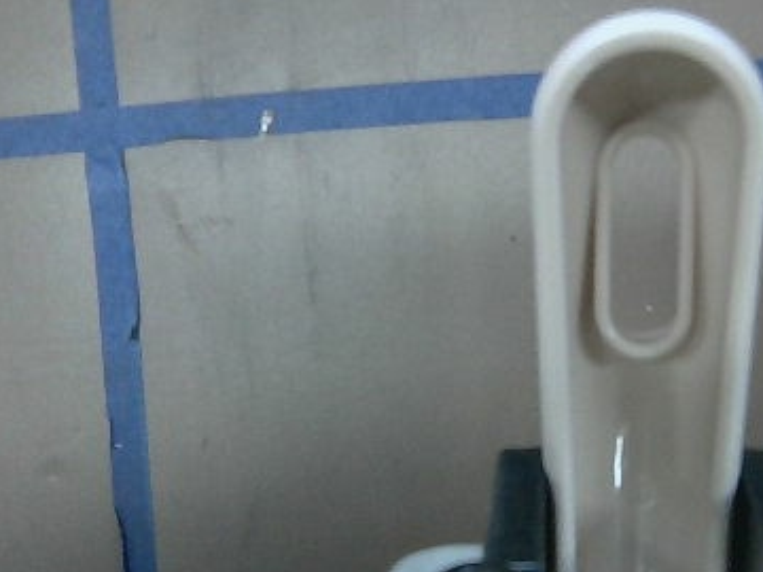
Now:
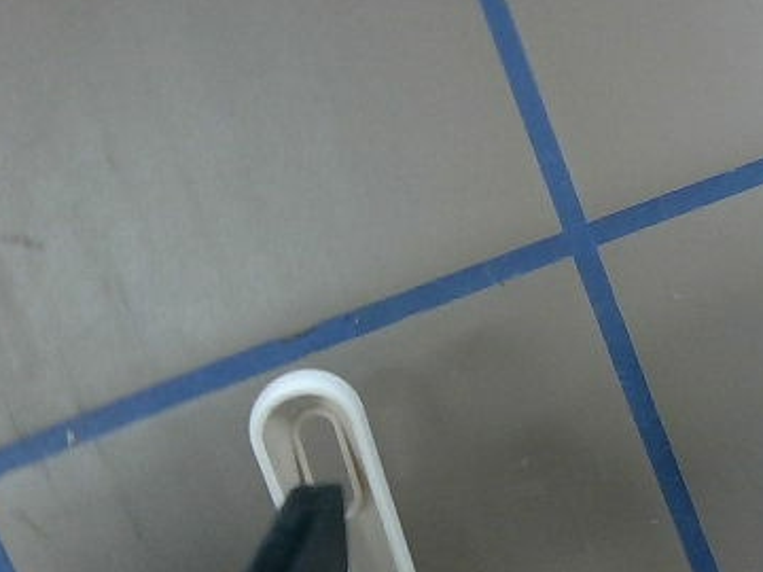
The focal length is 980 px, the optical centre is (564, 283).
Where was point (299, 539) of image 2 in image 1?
on the gripper
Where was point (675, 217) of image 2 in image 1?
out of view
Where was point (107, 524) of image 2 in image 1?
[274, 258]
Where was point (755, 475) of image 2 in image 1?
out of view
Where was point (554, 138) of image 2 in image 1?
out of view
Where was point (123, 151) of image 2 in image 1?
out of view
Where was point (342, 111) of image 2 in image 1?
out of view
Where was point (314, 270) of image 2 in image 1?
out of view
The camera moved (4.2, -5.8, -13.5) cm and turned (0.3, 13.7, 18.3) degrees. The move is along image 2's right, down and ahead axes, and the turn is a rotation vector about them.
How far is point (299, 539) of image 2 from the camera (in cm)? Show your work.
Same point in image 1: it moves with the camera, so can't triangulate
Depth ≈ 12.7 cm
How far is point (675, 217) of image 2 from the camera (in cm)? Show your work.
Same point in image 1: out of view, so can't triangulate
Depth ≈ 37.3 cm
